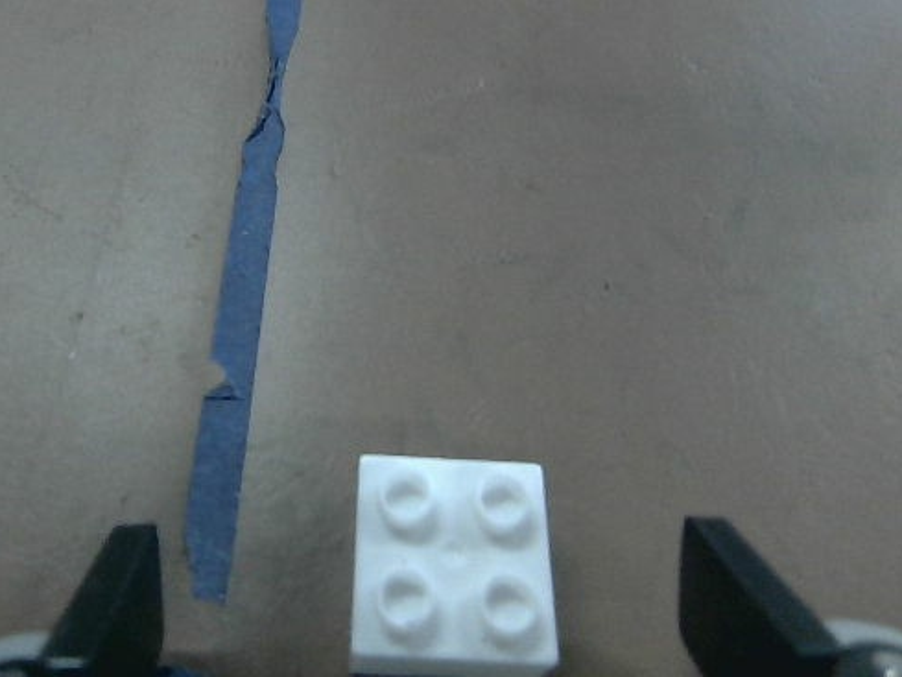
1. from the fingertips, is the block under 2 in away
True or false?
true
